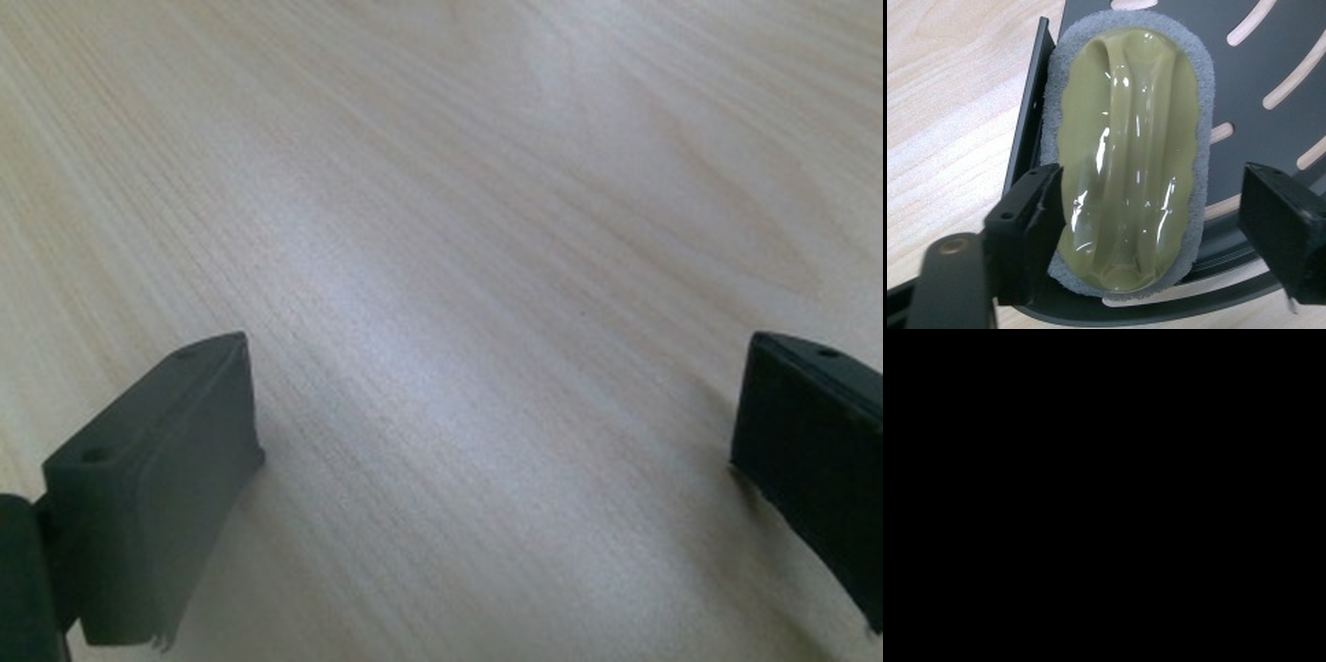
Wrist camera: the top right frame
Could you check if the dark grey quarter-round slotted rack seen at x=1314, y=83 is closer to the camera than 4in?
No

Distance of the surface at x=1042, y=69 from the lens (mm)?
Approx. 117mm

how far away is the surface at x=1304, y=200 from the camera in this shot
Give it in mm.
Approx. 72mm

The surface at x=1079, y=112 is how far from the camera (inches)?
Approx. 4in

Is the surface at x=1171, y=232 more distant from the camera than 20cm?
No

